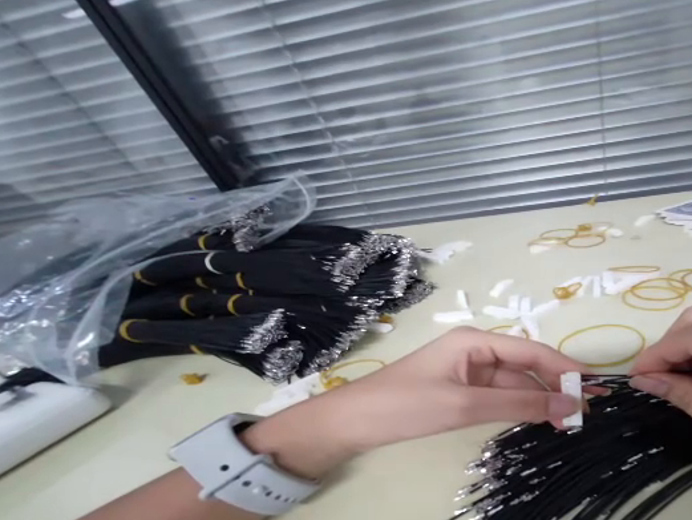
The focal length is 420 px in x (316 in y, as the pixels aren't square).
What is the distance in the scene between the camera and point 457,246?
493mm

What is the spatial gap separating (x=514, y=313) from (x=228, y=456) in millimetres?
214

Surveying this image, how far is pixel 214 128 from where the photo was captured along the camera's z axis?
0.734 metres

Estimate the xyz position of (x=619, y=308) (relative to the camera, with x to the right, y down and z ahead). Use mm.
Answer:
(187, 37, 257)

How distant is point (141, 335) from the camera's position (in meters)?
0.394

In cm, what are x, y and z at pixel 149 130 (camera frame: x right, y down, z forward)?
(-24.8, -22.6, 82.1)

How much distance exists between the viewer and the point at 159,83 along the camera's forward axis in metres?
0.713

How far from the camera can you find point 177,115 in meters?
0.729

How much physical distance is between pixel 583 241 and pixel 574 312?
175mm

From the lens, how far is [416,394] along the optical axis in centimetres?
15.8

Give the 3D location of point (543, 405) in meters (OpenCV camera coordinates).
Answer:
(0.075, 0.076, 0.147)

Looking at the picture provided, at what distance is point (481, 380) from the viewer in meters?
0.195

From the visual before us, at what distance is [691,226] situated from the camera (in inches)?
14.05

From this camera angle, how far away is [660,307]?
0.241m
